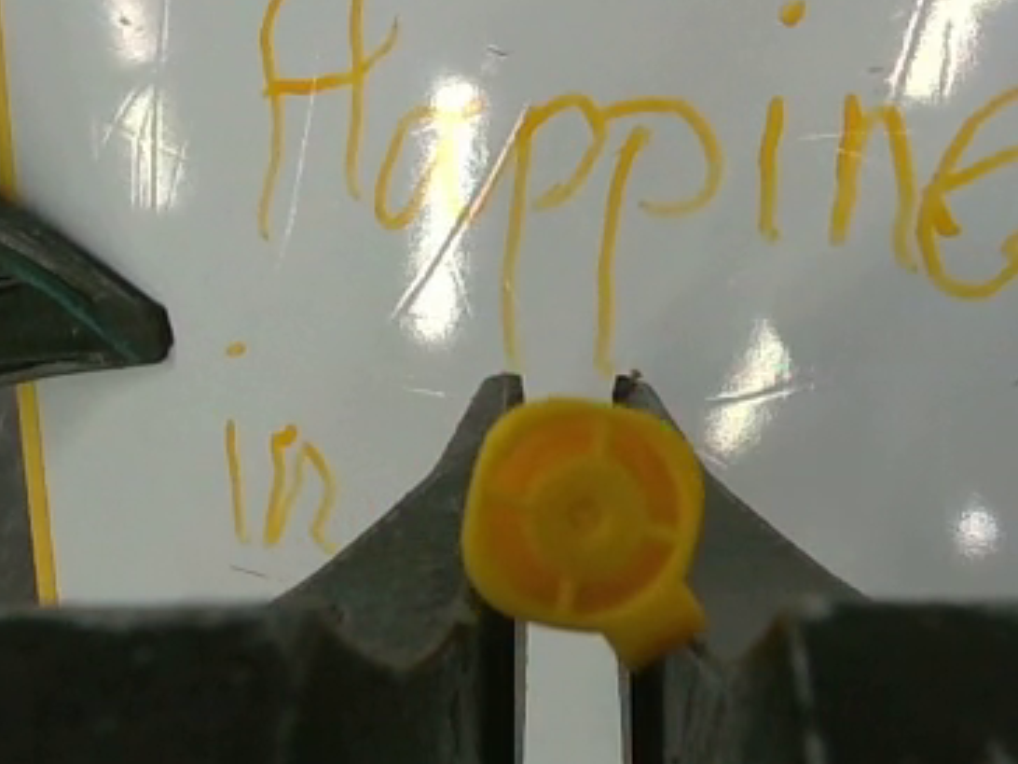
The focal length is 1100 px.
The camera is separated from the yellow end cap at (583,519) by 81 mm.
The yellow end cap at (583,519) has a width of 17 mm.
